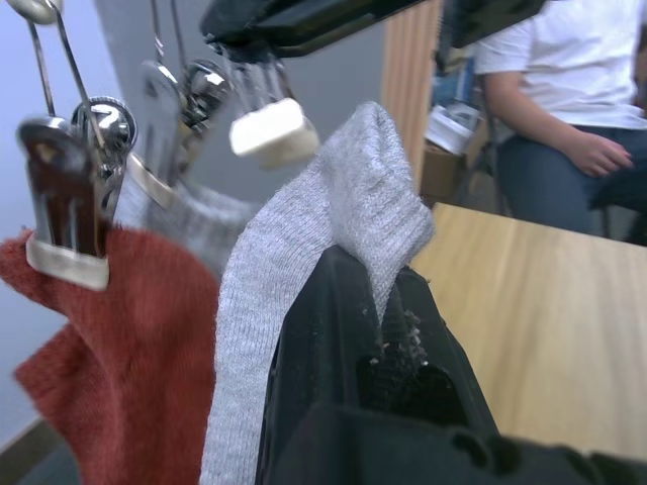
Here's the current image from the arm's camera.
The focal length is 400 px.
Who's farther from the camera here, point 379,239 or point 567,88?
point 567,88
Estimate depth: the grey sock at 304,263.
~9.8cm
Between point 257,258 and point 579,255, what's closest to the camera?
point 257,258
